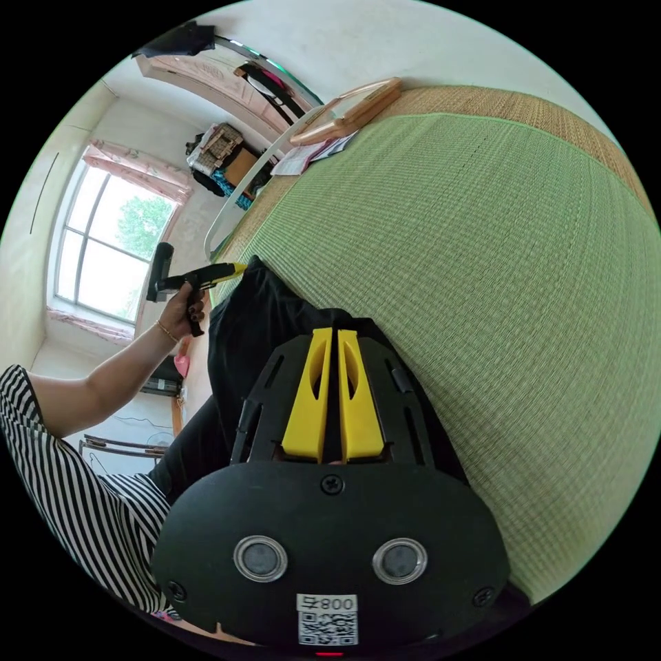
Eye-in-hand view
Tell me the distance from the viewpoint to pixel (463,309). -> Estimated at 21.6 cm.
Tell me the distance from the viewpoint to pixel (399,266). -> Estimated at 28.7 cm.
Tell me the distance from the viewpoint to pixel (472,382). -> Estimated at 19.2 cm.
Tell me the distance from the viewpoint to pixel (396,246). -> Estimated at 29.7 cm.
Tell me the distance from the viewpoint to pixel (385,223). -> Estimated at 32.2 cm.
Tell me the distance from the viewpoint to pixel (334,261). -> Estimated at 37.6 cm.
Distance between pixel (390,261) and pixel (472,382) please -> Somewhere around 21.8 cm.
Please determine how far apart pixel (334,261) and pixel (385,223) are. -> Around 12.5 cm.
